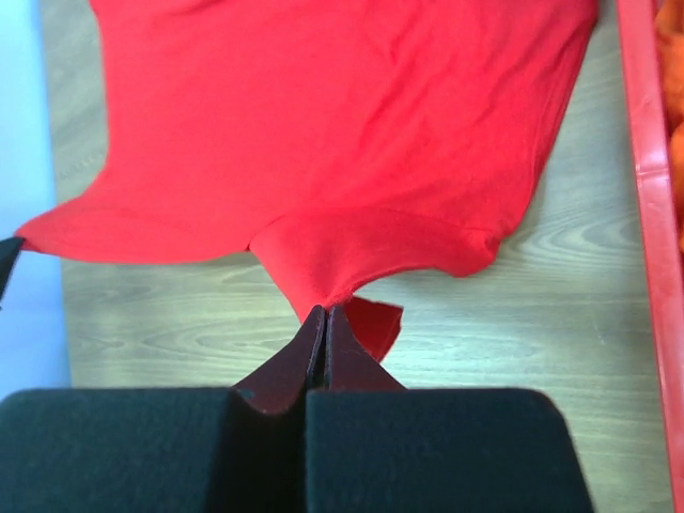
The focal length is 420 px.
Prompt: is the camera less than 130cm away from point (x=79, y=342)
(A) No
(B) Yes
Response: (B)

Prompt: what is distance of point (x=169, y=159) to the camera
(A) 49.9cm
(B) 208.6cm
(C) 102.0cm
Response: (A)

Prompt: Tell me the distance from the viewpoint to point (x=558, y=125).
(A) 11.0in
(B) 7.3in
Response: (A)

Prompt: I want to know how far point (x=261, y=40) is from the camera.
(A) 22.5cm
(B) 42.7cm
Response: (B)

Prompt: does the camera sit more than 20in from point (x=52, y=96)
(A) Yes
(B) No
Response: (A)

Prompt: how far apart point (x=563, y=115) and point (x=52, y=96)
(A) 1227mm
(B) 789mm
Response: (B)

